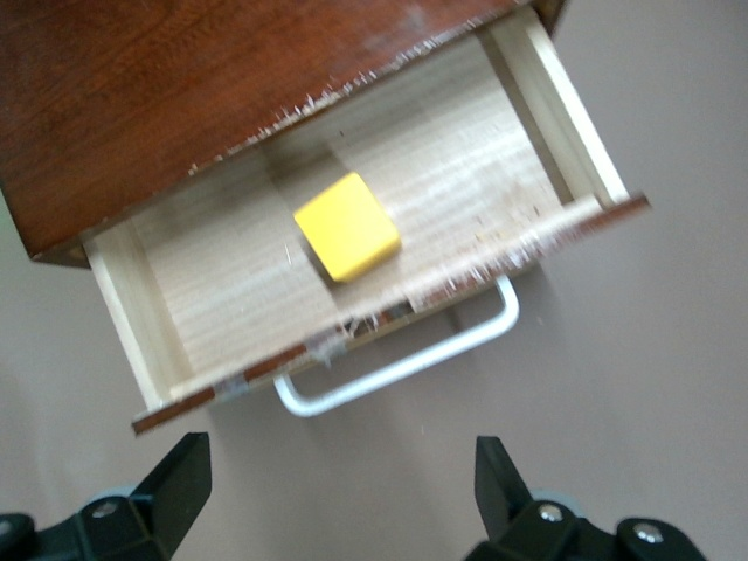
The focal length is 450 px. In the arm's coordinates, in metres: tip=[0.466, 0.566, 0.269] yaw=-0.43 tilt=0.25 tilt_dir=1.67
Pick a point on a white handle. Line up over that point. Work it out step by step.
White handle: pixel (302, 406)
Going straight down, the gripper lands at: (400, 370)
Offset right in the picture ≈ -0.054 m
Offset up in the picture ≈ -0.008 m
Picture right, in the arm's axes = (cos(yaw), sin(yaw)) = (cos(-0.43), sin(-0.43)) = (0.909, -0.417)
Picture up, in the arm's axes = (-sin(yaw), cos(yaw)) = (0.417, 0.909)
Move = offset right · picture right + offset up · picture up = -0.054 · (0.909, -0.417) + (-0.008) · (0.417, 0.909) = (-0.052, 0.015) m
Goal = tip + move = (0.466, 0.566) + (-0.052, 0.015) = (0.414, 0.581) m
Length of the move = √((-0.052)² + 0.015²) = 0.054 m
Lined up before moving (within 0.02 m)? 0.054 ≥ 0.02, so no
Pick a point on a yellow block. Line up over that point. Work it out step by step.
Yellow block: pixel (348, 230)
Going straight down, the gripper lands at: (400, 370)
Offset right in the picture ≈ -0.017 m
Offset up in the picture ≈ 0.102 m
Picture right, in the arm's axes = (cos(yaw), sin(yaw)) = (cos(-0.43), sin(-0.43)) = (0.909, -0.417)
Picture up, in the arm's axes = (-sin(yaw), cos(yaw)) = (0.417, 0.909)
Move = offset right · picture right + offset up · picture up = -0.017 · (0.909, -0.417) + 0.102 · (0.417, 0.909) = (0.027, 0.100) m
Goal = tip + move = (0.466, 0.566) + (0.027, 0.100) = (0.493, 0.666) m
Length of the move = √(0.027² + 0.100²) = 0.104 m
Lined up before moving (within 0.02 m)? 0.104 ≥ 0.02, so no
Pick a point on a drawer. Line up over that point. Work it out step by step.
Drawer: pixel (476, 146)
Going straight down, the gripper lands at: (400, 370)
Offset right in the picture ≈ 0.067 m
Offset up in the picture ≈ 0.169 m
Picture right, in the arm's axes = (cos(yaw), sin(yaw)) = (cos(-0.43), sin(-0.43)) = (0.909, -0.417)
Picture up, in the arm's axes = (-sin(yaw), cos(yaw)) = (0.417, 0.909)
Move = offset right · picture right + offset up · picture up = 0.067 · (0.909, -0.417) + 0.169 · (0.417, 0.909) = (0.131, 0.126) m
Goal = tip + move = (0.466, 0.566) + (0.131, 0.126) = (0.597, 0.692) m
Length of the move = √(0.131² + 0.126²) = 0.182 m
Lined up before moving (within 0.02 m)? 0.182 ≥ 0.02, so no
